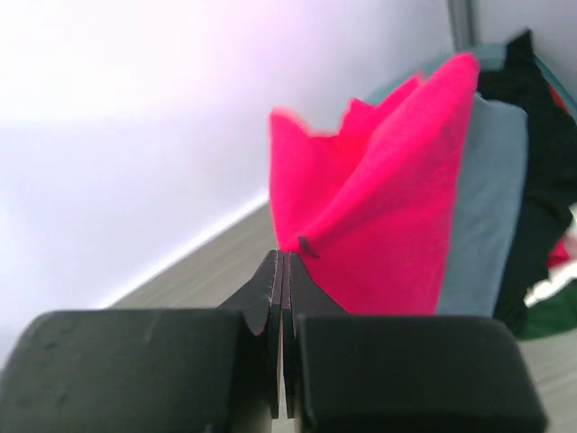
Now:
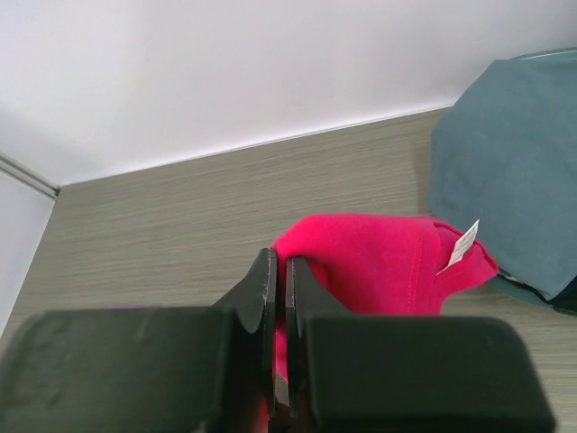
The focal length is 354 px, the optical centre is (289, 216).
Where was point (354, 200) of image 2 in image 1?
hidden
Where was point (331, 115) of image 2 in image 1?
[235, 201]
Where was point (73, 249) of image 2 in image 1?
out of view
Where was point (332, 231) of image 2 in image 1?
moved
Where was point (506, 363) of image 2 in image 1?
on the gripper
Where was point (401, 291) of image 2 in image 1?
moved
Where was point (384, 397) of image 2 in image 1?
on the gripper
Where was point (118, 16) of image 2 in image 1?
out of view
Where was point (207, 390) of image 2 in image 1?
on the gripper
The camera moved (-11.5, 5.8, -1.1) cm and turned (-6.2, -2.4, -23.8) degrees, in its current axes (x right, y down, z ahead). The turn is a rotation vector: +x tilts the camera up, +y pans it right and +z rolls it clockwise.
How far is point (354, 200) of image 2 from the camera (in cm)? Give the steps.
In image 1: hidden, so can't triangulate
Estimated depth ~ 57.3 cm
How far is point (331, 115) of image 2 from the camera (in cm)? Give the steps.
In image 1: (235, 201)
Lens distortion: small
Without the rotation = (235, 201) rotated by (6.2, 2.4, 23.8) degrees = (268, 146)
Disparity in x = 268 - 331 = -63 px
Pixels from centre = 268 - 289 = -21 px
Depth = (focal length * move right - pixels from centre * move ahead) / disparity = (354 * (-11.5) - (-21) * (-1.1)) / (-63) = (-4071 - 23.1) / (-63) = -4094.1 / (-63) = 65.0 cm
